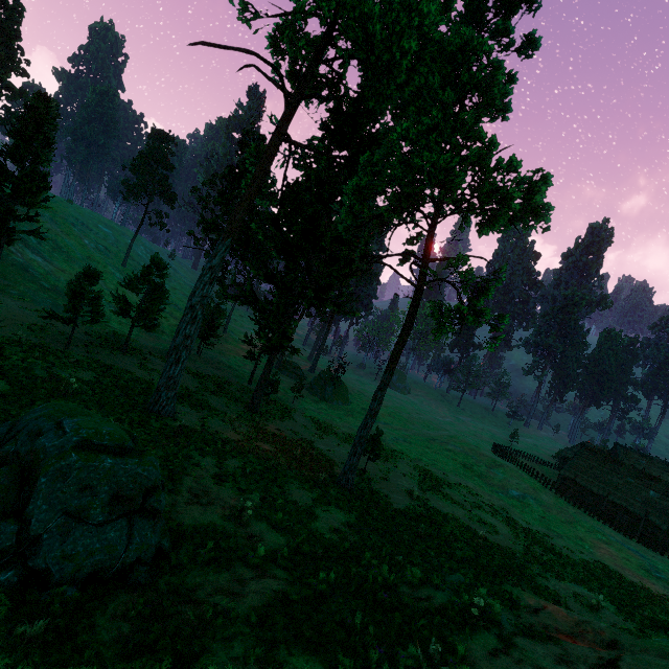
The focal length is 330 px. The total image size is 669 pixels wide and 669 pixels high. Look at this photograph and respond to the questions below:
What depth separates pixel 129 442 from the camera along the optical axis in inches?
310

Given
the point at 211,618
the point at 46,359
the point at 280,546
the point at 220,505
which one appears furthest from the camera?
the point at 46,359

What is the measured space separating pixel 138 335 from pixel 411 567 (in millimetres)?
38674

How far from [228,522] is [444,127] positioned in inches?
841

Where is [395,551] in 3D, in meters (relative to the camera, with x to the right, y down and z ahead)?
(2.55, 9.04, 13.94)

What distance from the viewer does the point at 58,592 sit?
586 centimetres

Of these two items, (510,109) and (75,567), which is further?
(510,109)

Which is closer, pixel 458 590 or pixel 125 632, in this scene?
pixel 125 632

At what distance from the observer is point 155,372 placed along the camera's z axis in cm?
2769

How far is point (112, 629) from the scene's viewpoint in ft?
19.0

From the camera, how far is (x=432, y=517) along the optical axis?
68.8 ft

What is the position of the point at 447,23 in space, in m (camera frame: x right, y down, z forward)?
(5.90, -16.17, 17.39)

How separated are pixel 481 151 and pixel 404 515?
65.0 ft

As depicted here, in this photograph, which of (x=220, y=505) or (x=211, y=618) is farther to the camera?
(x=220, y=505)

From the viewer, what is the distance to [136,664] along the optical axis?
5098mm

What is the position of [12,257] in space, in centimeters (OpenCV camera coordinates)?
(-3359, -800, 3484)

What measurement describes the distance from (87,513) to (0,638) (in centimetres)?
203

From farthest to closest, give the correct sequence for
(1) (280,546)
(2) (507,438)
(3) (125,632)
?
(2) (507,438), (1) (280,546), (3) (125,632)

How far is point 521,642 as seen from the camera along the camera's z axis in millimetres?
9406

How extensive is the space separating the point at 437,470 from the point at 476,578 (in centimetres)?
2264

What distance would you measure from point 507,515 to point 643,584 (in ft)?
31.5

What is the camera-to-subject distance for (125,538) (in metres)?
7.25

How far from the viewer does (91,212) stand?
2906 inches
